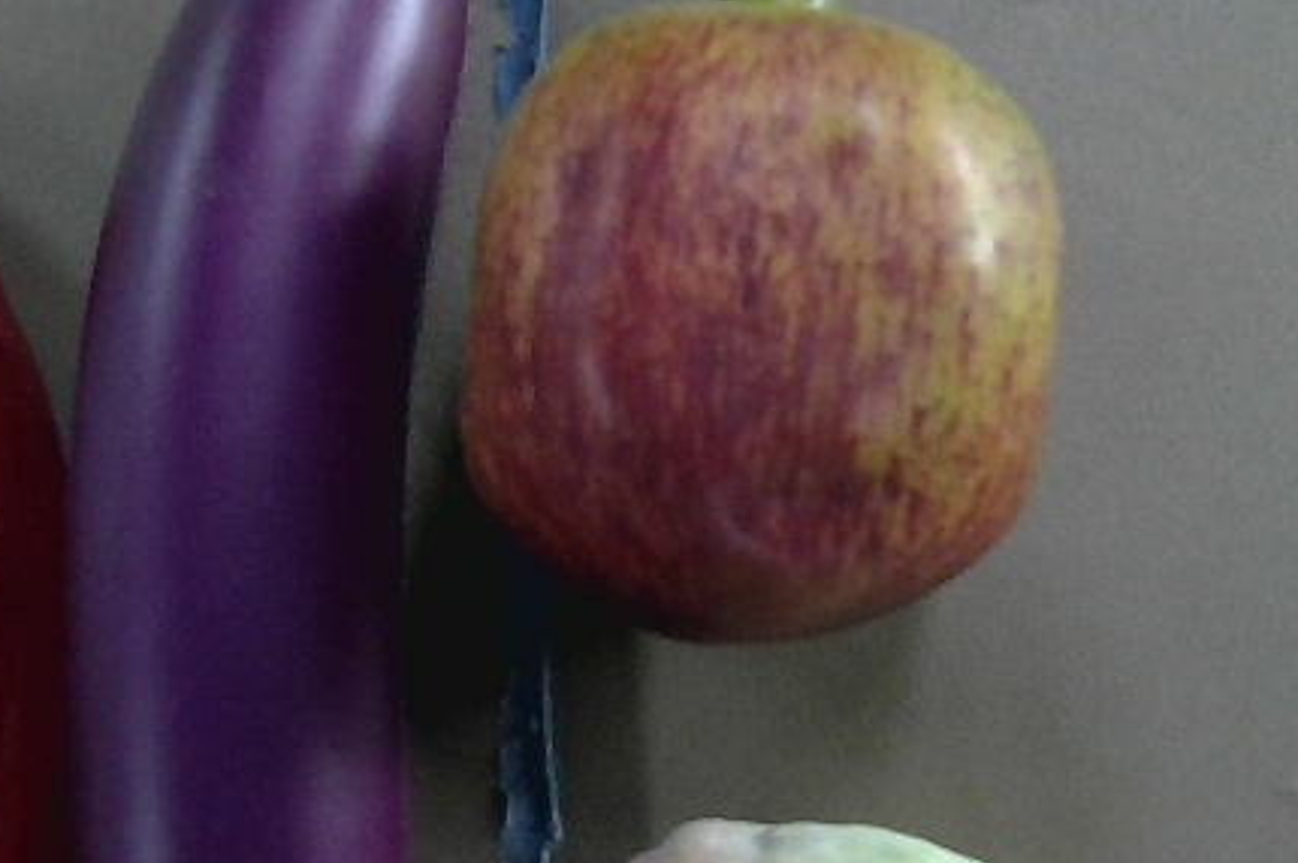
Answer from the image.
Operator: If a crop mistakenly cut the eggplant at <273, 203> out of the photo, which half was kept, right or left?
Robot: right
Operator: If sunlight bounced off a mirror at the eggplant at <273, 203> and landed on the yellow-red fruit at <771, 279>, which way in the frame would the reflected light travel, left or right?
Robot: right
